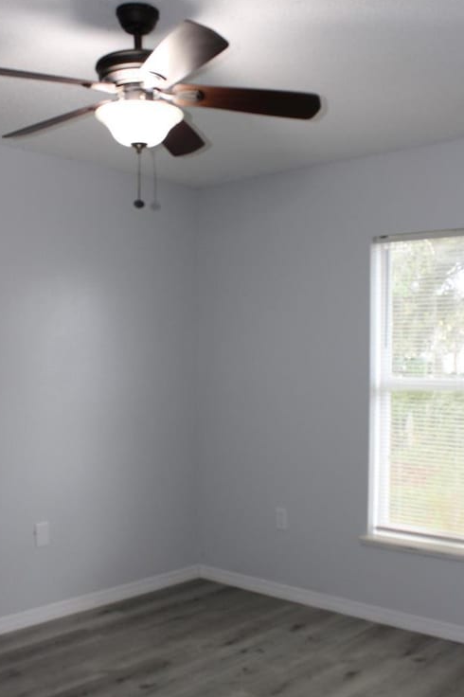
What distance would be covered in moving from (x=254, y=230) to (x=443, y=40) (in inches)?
87.8

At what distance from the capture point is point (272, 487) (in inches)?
186

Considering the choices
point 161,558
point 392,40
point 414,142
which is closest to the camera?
point 392,40

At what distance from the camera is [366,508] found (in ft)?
14.0

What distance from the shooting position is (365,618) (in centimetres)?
423

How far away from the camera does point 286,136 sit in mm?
3900

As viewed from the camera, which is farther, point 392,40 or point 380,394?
point 380,394

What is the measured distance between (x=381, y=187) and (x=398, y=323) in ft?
2.42

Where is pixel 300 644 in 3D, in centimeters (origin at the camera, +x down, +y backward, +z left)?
(147, -387, -34)

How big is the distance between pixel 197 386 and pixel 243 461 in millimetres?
607

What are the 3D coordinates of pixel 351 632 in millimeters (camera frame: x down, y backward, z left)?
(1471, -4037, -621)

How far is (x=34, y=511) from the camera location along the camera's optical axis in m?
4.19

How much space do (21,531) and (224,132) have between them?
90.5 inches

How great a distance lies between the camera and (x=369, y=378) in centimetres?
428

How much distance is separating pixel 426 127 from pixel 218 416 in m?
2.20

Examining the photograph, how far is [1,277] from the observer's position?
4064mm

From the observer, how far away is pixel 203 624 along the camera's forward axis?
418cm

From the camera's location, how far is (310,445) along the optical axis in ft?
14.9

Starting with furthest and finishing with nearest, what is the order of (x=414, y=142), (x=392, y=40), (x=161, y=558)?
1. (x=161, y=558)
2. (x=414, y=142)
3. (x=392, y=40)

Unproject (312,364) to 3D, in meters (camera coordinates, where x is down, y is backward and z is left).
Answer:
(0.09, -4.54, -0.47)

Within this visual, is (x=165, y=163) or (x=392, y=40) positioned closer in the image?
(x=392, y=40)

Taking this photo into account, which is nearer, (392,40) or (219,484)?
(392,40)

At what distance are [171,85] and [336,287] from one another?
2.28 meters
